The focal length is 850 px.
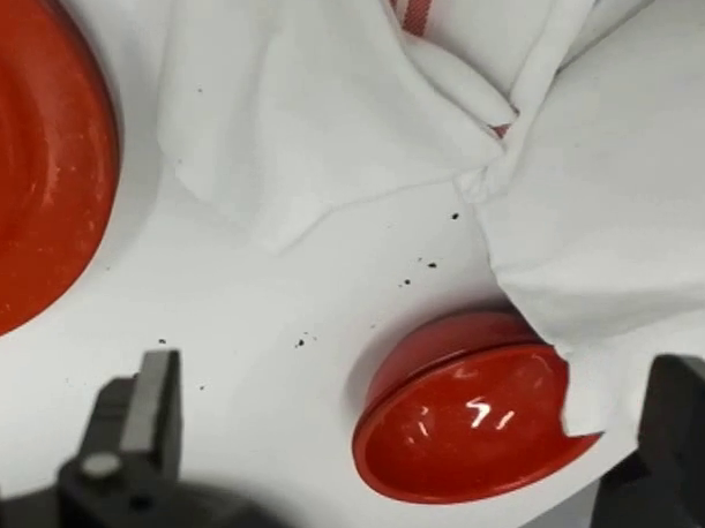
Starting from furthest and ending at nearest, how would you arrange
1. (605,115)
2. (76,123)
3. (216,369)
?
(216,369) > (605,115) > (76,123)

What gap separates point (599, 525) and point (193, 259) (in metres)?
0.603

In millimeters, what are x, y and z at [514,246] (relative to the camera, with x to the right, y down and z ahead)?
(86, -9, 473)

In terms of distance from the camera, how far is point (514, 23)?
0.386 meters

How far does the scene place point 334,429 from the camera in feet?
1.915

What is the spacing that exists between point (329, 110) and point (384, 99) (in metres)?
0.025

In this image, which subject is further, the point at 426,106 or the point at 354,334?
the point at 354,334

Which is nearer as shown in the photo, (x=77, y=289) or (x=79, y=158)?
(x=79, y=158)

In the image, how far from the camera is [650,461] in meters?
0.165

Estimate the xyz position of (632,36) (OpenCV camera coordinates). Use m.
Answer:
(0.122, -0.100, 0.394)

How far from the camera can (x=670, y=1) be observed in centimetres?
38.5

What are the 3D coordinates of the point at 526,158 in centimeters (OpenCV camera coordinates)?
(8.5, -5.2, 43.5)

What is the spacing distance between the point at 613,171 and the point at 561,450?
227mm

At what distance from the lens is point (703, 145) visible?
16.93 inches

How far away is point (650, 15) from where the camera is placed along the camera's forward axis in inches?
15.32

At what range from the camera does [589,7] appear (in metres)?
0.382

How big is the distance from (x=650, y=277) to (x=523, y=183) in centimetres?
9.2

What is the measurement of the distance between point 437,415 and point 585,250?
0.170 meters

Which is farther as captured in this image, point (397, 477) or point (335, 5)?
point (397, 477)

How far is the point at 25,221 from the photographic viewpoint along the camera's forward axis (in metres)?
0.395

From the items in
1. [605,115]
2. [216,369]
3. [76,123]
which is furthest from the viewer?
[216,369]

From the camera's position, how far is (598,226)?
0.459 metres

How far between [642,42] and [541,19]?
0.157 ft
